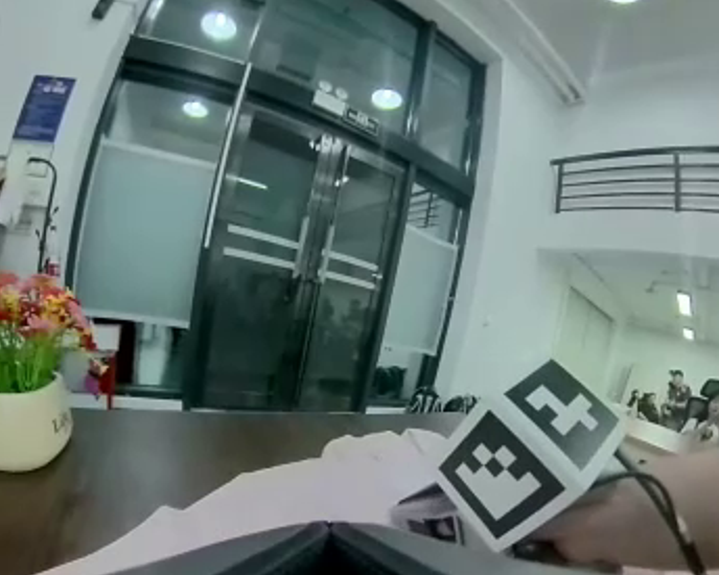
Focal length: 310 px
Q: which is deeper pixel (x=402, y=224) or pixel (x=228, y=208)
Format: JSON
A: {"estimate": "pixel (x=402, y=224)"}
Q: Camera distance of pixel (x=170, y=300) (m)? Format: JSON
A: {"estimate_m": 2.07}
Q: dist pixel (x=237, y=343) to pixel (x=124, y=369) (m)? Format: JSON
A: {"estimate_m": 0.89}
